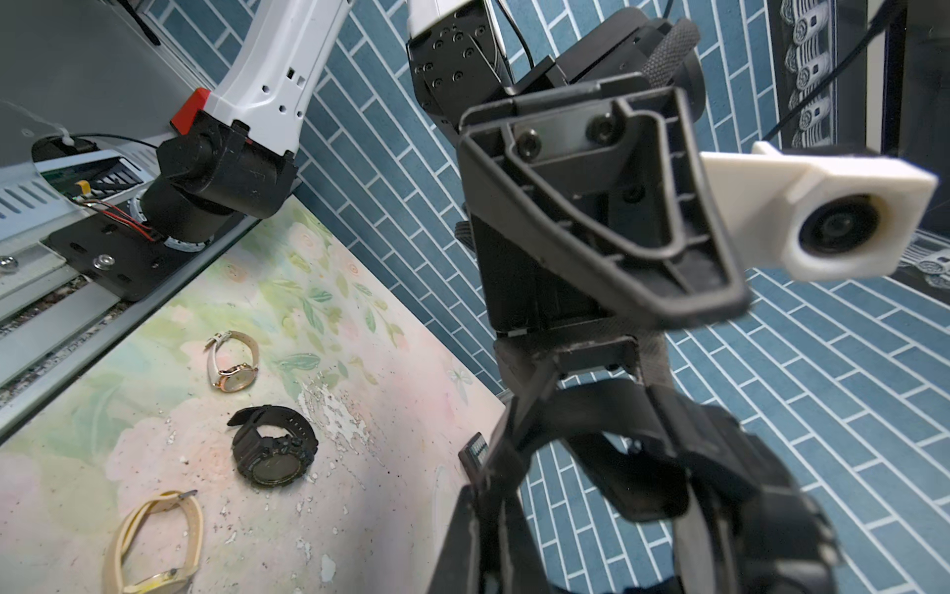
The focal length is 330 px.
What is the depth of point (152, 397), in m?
0.28
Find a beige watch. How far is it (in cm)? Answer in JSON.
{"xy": [239, 376], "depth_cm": 33.6}
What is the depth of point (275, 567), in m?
0.30
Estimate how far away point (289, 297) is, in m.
0.47
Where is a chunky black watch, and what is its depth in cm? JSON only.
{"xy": [272, 461], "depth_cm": 30.8}
